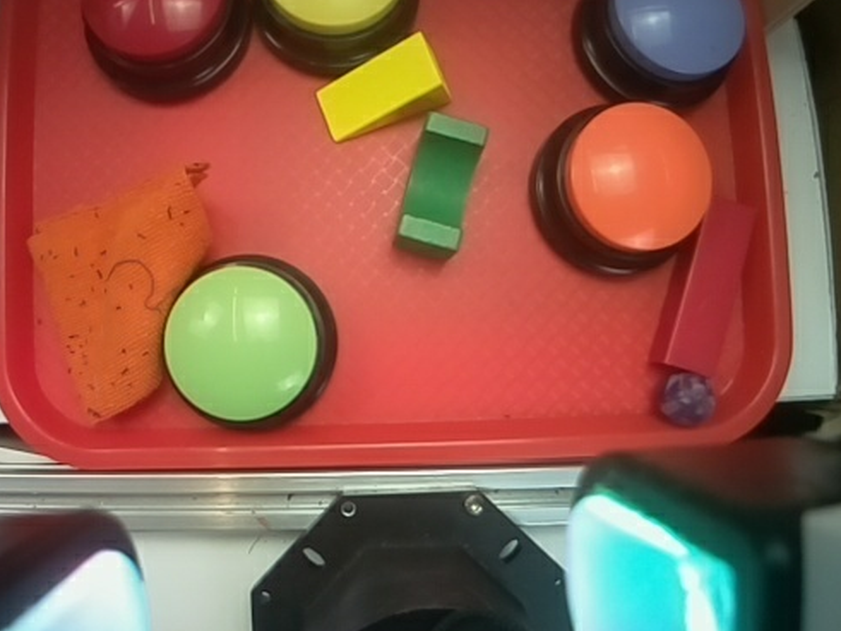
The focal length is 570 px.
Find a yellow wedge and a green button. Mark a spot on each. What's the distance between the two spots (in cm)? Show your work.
Yellow wedge: at (382, 90), depth ~ 27.6 cm
Green button: at (240, 343), depth ~ 25.2 cm
Offset across the image ~ 14.0 cm
Depth offset = 27.6 - 25.2 = 2.4 cm
Total distance = sqrt(offset across the image**2 + depth offset**2) = sqrt(14.0**2 + 2.4**2) = 14.2 cm
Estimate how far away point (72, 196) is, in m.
0.286
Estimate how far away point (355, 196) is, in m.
0.289
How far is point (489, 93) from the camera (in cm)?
29.1
